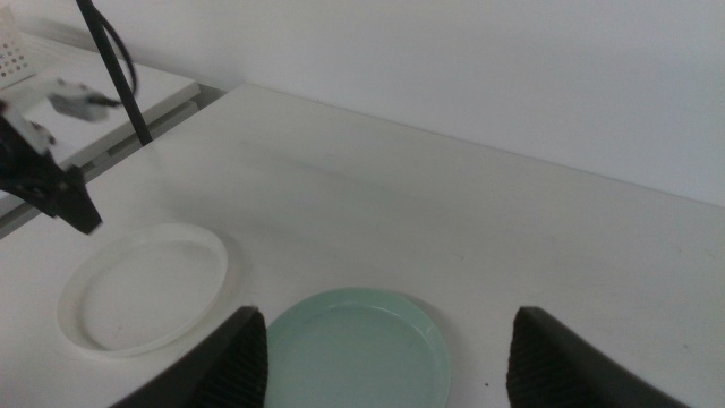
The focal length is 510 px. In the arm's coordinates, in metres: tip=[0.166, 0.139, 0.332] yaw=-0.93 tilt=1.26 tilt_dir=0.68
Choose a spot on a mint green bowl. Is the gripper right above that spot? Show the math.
Mint green bowl: at (351, 351)
Going straight down, the gripper lands: below the picture
Offset right in the picture ≈ -0.055 m
Offset up in the picture ≈ 0.229 m
Picture right, in the arm's axes = (cos(yaw), sin(yaw)) = (cos(-0.93), sin(-0.93)) = (0.598, -0.802)
Picture up, in the arm's axes = (-sin(yaw), cos(yaw)) = (0.802, 0.598)
Move = offset right × picture right + offset up × picture up = -0.055 × (0.598, -0.802) + 0.229 × (0.802, 0.598) = (0.151, 0.181) m
Goal = tip + move = (0.166, 0.139) + (0.151, 0.181) = (0.317, 0.320) m
Length of the move = √(0.151² + 0.181²) = 0.236 m
Lined up (within 0.02 m)? 0.236 ≥ 0.02, so no
